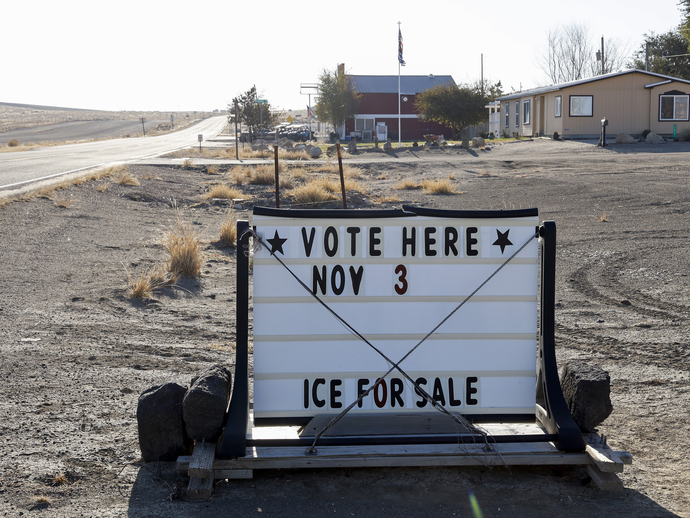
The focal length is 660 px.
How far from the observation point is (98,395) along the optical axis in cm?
434

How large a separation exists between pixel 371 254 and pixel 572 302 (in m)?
4.53

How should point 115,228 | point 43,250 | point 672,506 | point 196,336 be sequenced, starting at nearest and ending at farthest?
point 672,506 < point 196,336 < point 43,250 < point 115,228

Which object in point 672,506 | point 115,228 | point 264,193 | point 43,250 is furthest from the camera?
point 264,193

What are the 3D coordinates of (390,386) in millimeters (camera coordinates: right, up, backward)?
(241, -678, -3515)

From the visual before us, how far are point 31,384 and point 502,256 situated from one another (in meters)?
3.19

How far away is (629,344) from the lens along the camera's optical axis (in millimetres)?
5608

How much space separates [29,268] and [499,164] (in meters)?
21.9

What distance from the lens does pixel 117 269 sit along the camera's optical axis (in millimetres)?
8532

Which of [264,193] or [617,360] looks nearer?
[617,360]

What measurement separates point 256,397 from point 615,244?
8.47 meters

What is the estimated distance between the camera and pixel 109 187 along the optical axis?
16439 mm

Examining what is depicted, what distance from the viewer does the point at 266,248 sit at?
134 inches

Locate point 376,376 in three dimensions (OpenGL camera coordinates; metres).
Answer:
(0.17, -0.62, -3.50)

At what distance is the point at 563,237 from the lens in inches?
450

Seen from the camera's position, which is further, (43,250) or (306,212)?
(43,250)

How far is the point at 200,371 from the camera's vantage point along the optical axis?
4918 millimetres

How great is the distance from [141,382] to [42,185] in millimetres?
11690

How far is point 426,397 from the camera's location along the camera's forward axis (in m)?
3.47

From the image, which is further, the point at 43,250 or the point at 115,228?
the point at 115,228

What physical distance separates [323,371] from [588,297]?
4.88 m

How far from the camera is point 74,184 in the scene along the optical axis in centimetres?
1531

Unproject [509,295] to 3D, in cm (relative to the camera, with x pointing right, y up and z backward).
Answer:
(87, -19, -352)
